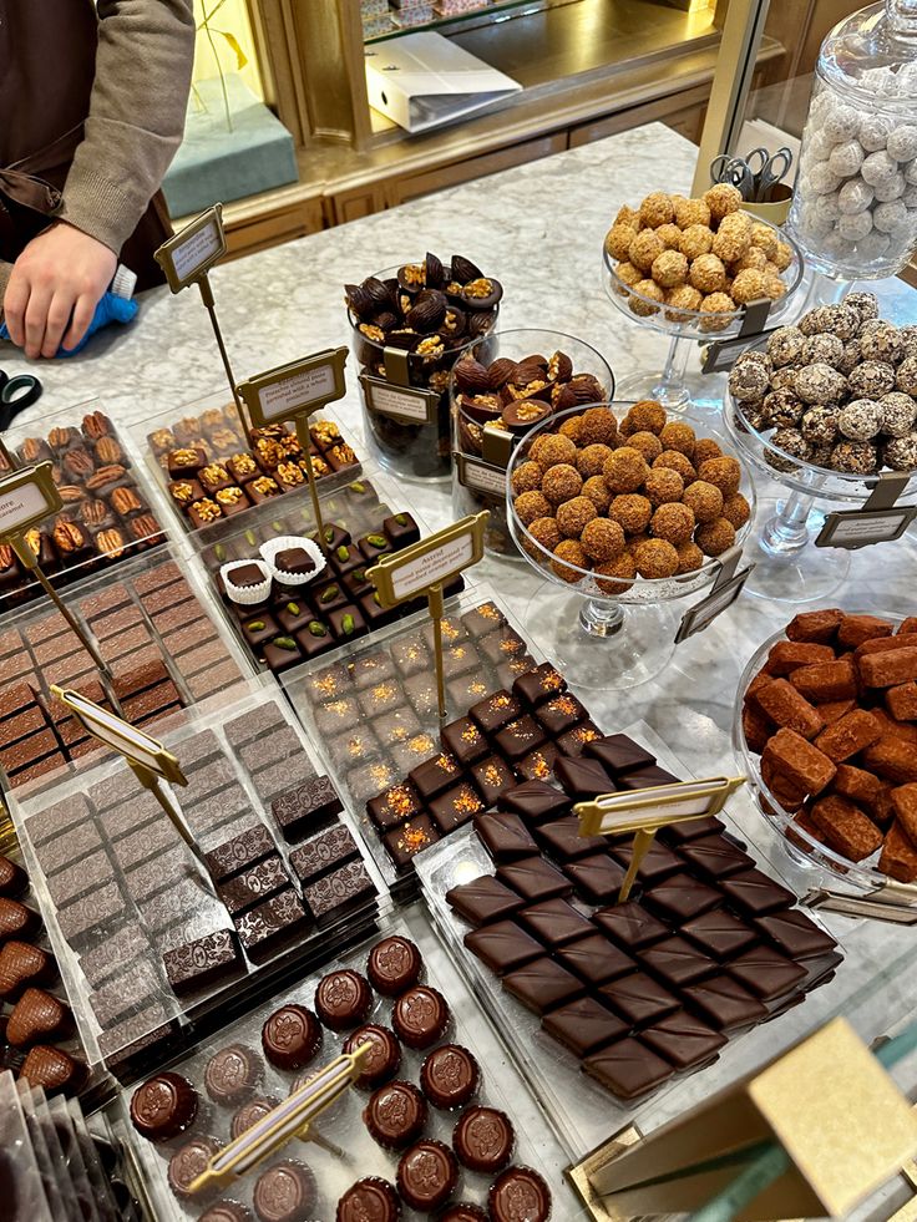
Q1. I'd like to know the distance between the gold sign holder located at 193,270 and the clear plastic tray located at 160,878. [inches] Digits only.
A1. 16.7

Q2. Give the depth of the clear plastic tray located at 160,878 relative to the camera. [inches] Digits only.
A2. 27.4

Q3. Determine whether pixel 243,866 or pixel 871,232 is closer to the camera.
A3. pixel 243,866

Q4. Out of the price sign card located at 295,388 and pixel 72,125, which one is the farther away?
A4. pixel 72,125

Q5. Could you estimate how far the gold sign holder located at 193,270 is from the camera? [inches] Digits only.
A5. 33.5

